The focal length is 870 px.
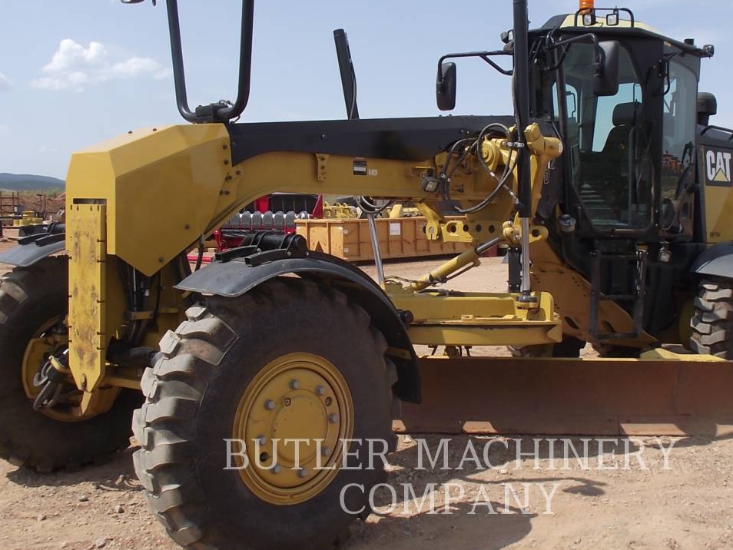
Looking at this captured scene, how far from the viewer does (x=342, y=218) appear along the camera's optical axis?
2127cm

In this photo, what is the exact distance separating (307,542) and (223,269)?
124cm

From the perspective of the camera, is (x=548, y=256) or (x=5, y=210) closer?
(x=548, y=256)

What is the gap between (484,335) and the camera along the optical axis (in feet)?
17.8

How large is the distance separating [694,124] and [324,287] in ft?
15.0

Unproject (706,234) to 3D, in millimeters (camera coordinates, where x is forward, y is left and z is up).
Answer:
(7543, -3012, 357)

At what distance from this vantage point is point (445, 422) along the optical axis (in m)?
5.81

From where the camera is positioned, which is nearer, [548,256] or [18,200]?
[548,256]

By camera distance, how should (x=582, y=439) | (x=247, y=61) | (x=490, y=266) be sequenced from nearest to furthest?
(x=247, y=61), (x=582, y=439), (x=490, y=266)

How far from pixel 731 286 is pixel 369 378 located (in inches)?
150

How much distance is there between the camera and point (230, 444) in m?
3.63

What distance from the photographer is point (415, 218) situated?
23.0 meters

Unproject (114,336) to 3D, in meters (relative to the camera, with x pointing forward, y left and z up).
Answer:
(4.36, 1.22, -0.30)

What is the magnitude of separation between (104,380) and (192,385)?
39.2 inches

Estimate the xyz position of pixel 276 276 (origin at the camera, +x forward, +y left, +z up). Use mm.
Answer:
(3780, 384, -4)

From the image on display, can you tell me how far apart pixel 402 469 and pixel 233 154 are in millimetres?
2090

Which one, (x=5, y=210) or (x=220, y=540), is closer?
(x=220, y=540)

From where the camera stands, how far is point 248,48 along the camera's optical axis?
166 inches

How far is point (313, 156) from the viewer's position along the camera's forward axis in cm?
488

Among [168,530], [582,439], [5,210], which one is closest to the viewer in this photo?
[168,530]

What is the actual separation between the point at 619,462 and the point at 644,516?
0.94 metres

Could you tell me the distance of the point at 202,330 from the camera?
3.64 m

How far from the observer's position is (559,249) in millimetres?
6538
